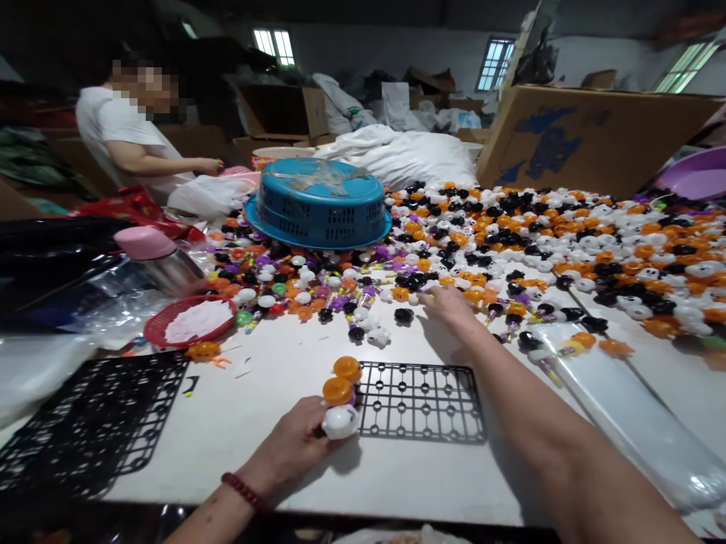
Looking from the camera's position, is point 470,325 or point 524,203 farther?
point 524,203

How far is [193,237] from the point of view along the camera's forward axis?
673 millimetres

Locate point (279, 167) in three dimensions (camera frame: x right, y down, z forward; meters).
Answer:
(-0.186, -0.317, 0.579)

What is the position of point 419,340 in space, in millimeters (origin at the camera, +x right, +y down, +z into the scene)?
(115, 180, 460)

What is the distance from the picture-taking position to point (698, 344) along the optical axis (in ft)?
1.27

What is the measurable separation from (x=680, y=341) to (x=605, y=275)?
0.21m

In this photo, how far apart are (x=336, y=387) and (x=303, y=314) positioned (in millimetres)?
256

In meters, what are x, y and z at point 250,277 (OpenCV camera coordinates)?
(-0.241, 0.017, 0.560)

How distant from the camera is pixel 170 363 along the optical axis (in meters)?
0.45

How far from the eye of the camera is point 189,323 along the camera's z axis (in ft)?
1.68

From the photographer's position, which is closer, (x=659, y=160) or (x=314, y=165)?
(x=314, y=165)

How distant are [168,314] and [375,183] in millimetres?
594

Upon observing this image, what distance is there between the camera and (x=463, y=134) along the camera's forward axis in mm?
2089

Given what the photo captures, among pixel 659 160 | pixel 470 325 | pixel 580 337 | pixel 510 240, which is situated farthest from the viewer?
pixel 659 160

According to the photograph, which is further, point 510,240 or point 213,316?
point 510,240

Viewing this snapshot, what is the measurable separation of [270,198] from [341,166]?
0.24m

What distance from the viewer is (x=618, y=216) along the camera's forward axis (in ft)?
2.00

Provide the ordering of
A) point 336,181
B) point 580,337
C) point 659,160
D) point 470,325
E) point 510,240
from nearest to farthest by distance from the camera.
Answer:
1. point 470,325
2. point 580,337
3. point 336,181
4. point 510,240
5. point 659,160

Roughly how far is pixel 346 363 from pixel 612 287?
0.67 m

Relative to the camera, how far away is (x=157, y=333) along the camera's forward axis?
502 millimetres

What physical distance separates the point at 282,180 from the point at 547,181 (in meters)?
1.10

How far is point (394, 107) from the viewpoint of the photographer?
2.88 metres

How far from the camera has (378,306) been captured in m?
0.54
